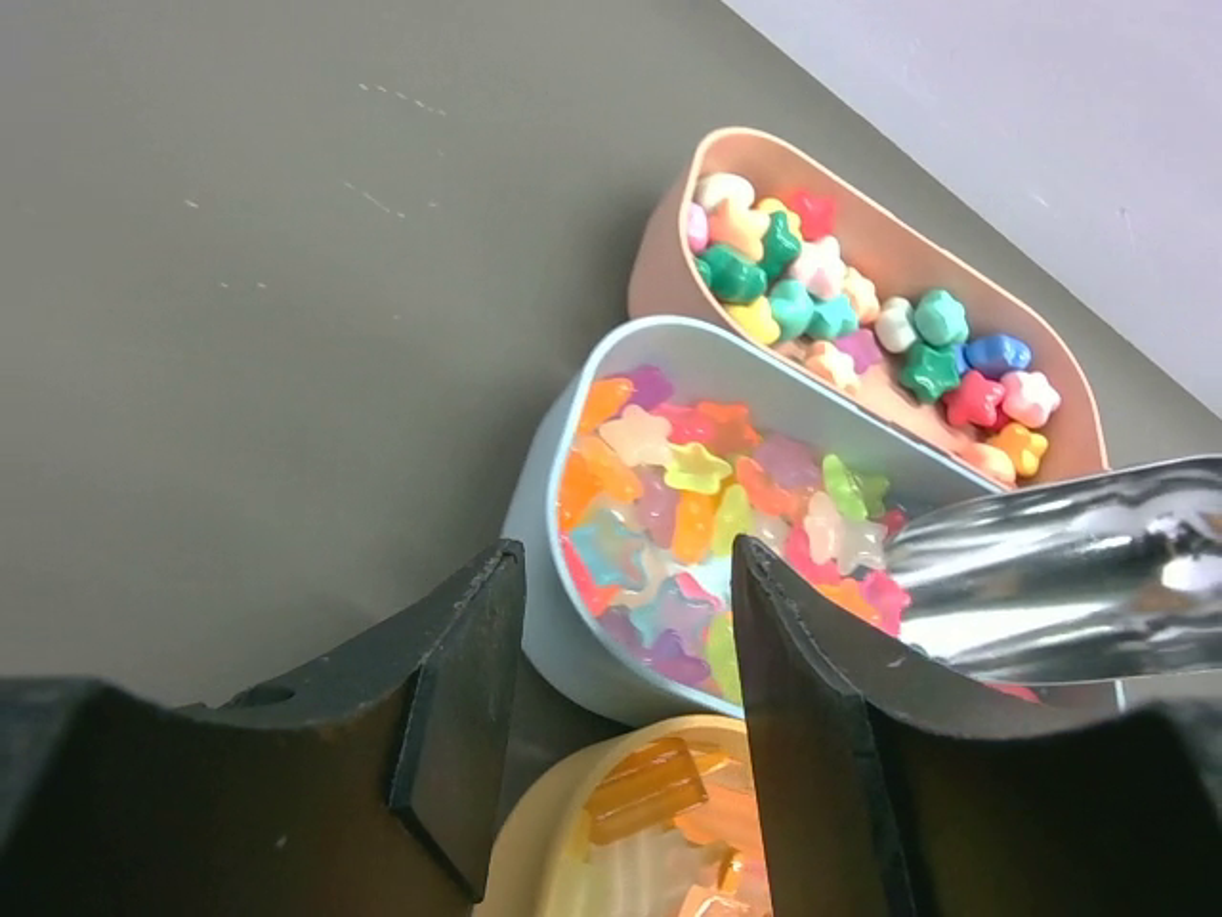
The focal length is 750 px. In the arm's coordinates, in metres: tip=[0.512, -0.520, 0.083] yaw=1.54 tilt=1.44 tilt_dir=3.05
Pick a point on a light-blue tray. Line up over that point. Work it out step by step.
Light-blue tray: at (554, 621)
Where the gripper would land: (570, 603)
Gap right in the image ≈ -0.006 m
Gap up in the image ≈ -0.007 m
Image right, in the arm's axes = (cos(yaw), sin(yaw)) = (cos(1.54), sin(1.54)) = (0.031, 1.000)
Image up, in the arm's axes = (-sin(yaw), cos(yaw)) = (-1.000, 0.031)
Move = gap right × image right + gap up × image up = -0.006 × (0.031, 1.000) + (-0.007) × (-1.000, 0.031) = (0.007, -0.006) m
Goal = tip + move = (0.512, -0.520) + (0.007, -0.006) = (0.519, -0.526) m
Length of the move = √(0.007² + (-0.006)²) = 0.009 m
Lined up before moving (within 0.02 m)? 0.009 < 0.02, so yes
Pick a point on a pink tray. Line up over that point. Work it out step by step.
Pink tray: at (669, 230)
Where the gripper would land: (570, 603)
Gap right in the image ≈ 0.019 m
Gap up in the image ≈ 0.114 m
Image right, in the arm's axes = (cos(yaw), sin(yaw)) = (cos(1.54), sin(1.54)) = (0.031, 1.000)
Image up, in the arm's axes = (-sin(yaw), cos(yaw)) = (-1.000, 0.031)
Move = gap right × image right + gap up × image up = 0.019 × (0.031, 1.000) + 0.114 × (-1.000, 0.031) = (-0.113, 0.023) m
Goal = tip + move = (0.512, -0.520) + (-0.113, 0.023) = (0.399, -0.497) m
Length of the move = √((-0.113)² + 0.023²) = 0.115 m
Lined up before moving (within 0.02 m)? 0.115 ≥ 0.02, so no
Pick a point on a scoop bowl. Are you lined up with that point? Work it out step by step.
Scoop bowl: at (1070, 574)
Where the gripper would land: (570, 603)
Gap right in the image ≈ 0.148 m
Gap up in the image ≈ 0.026 m
Image right, in the arm's axes = (cos(yaw), sin(yaw)) = (cos(1.54), sin(1.54)) = (0.031, 1.000)
Image up, in the arm's axes = (-sin(yaw), cos(yaw)) = (-1.000, 0.031)
Move = gap right × image right + gap up × image up = 0.148 × (0.031, 1.000) + 0.026 × (-1.000, 0.031) = (-0.021, 0.149) m
Goal = tip + move = (0.512, -0.520) + (-0.021, 0.149) = (0.491, -0.371) m
Length of the move = √((-0.021)² + 0.149²) = 0.150 m
Lined up (within 0.02 m)? 0.150 ≥ 0.02, so no
